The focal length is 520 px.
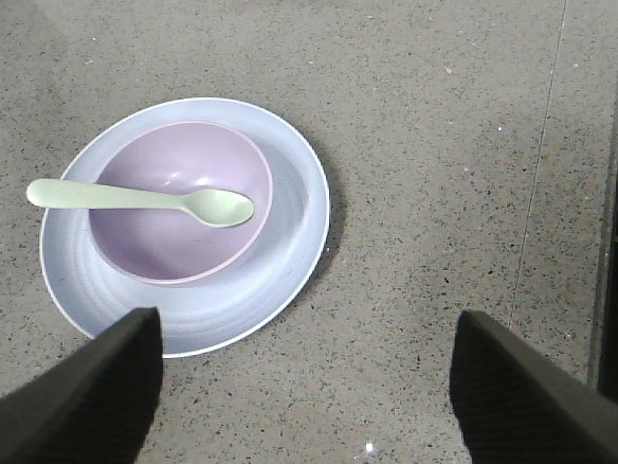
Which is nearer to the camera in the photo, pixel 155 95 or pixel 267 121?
pixel 267 121

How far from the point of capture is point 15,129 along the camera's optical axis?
48.8 centimetres

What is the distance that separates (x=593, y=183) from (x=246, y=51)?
0.332 m

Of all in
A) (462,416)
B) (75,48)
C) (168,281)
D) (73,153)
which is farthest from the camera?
(75,48)

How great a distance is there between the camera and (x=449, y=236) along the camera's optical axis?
0.404m

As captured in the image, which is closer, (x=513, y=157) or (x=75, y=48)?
(x=513, y=157)

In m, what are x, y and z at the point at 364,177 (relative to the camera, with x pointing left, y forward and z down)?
(-0.046, 0.434, -0.045)

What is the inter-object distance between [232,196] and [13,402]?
1.109 ft

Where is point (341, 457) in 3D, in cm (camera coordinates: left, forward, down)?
(-2.1, 34.2, 14.4)

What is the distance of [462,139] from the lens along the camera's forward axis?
17.44 inches

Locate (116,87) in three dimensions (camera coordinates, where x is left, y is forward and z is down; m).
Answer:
(0.184, 0.502, -0.139)

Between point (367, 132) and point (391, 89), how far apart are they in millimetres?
53

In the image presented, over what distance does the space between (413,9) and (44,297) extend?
42.5 cm

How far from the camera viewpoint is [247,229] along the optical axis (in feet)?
1.329

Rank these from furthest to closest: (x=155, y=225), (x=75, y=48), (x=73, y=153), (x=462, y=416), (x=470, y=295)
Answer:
(x=75, y=48), (x=73, y=153), (x=155, y=225), (x=470, y=295), (x=462, y=416)

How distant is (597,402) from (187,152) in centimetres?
37.5

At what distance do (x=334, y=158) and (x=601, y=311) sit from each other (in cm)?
22.9

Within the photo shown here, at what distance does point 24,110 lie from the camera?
498 millimetres

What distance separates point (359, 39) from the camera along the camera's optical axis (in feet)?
1.659

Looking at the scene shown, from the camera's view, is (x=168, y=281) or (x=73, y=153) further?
(x=73, y=153)

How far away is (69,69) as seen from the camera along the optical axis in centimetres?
51.9

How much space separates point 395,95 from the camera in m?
0.470

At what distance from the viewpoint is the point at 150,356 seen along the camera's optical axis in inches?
4.26
